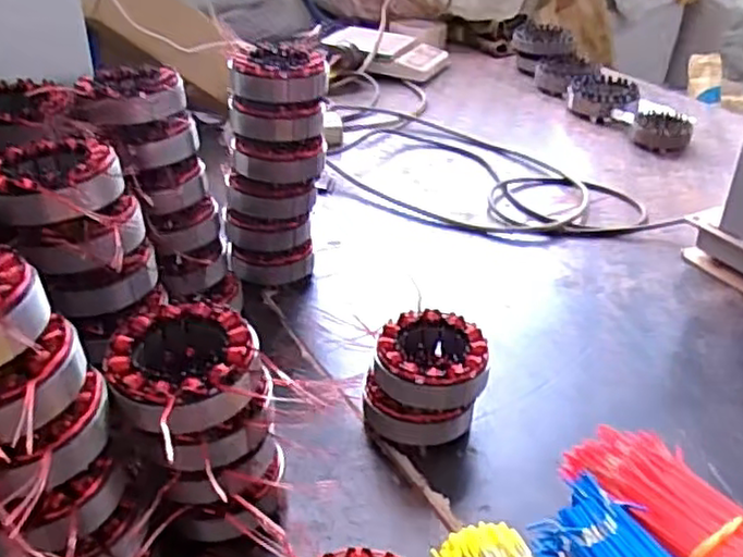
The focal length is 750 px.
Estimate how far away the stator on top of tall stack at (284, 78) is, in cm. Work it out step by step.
Edge pixels: (228, 73), (328, 73)
True size ≈ 9.3 cm
Apparent size = 328 − 228 = 100 px
Distance = focal length × true size / apparent size = 750 × 9.3 / 100 = 69.8 cm
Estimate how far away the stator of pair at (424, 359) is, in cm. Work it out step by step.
Edge pixels: (374, 359), (489, 359)
True size ≈ 8.8 cm
Apparent size = 489 − 374 = 115 px
Distance = focal length × true size / apparent size = 750 × 8.8 / 115 = 57.4 cm
